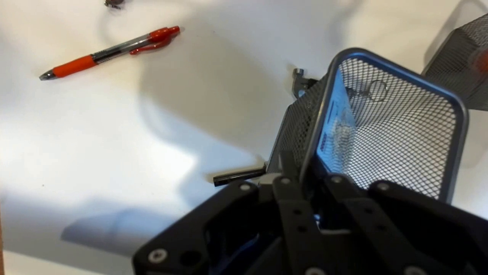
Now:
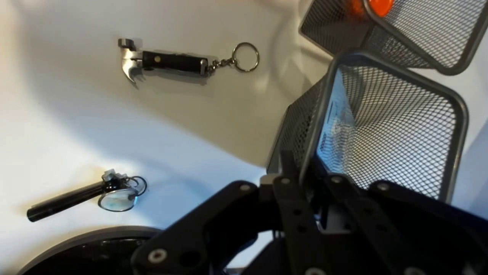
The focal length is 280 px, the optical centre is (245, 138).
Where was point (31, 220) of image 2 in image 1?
[215, 185]
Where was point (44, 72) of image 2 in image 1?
[241, 85]
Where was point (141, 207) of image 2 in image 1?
hidden
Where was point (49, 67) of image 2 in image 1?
[245, 82]
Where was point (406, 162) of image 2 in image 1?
moved
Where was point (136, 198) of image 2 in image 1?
hidden
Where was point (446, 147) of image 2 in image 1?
moved
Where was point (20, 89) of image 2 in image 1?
[225, 94]
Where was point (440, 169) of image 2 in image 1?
moved
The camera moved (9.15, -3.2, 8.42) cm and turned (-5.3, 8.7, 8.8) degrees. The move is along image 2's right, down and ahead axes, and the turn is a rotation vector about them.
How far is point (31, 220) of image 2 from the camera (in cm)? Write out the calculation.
Match in image 1: (215, 185)
Lens distortion: small
Without the rotation = (215, 185) rotated by (5.3, -8.7, -8.8) degrees = (177, 167)
Disparity in x = 177 - 31 = 146 px
Pixels from centre = 177 - 245 = -68 px
Depth = (focal length * move right - pixels from centre * move ahead) / disparity = (280 * 9.15 - (-68) * 8.42) / 146 = (2562 - (-572.56)) / 146 = 3134.56 / 146 = 21.5 cm
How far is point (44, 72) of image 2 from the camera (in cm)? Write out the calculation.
Match in image 1: (241, 85)
Lens distortion: small
Without the rotation = (241, 85) rotated by (5.3, -8.7, -8.8) degrees = (187, 61)
Disparity in x = 187 - 44 = 143 px
Pixels from centre = 187 - 245 = -58 px
Depth = (focal length * move right - pixels from centre * move ahead) / disparity = (280 * 9.15 - (-58) * 8.42) / 143 = (2562 - (-488.36)) / 143 = 3050.36 / 143 = 21.3 cm
